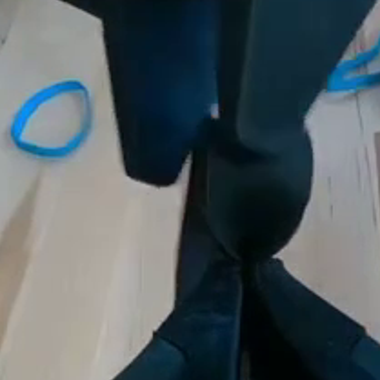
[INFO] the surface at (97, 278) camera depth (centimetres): 30.0
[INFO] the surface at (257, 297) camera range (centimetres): 8.8
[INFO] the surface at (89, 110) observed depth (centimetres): 37.7
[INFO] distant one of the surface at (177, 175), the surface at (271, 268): surface at (177, 175)
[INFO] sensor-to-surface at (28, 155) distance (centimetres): 36.6
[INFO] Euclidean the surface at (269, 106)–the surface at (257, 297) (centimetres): 3.1
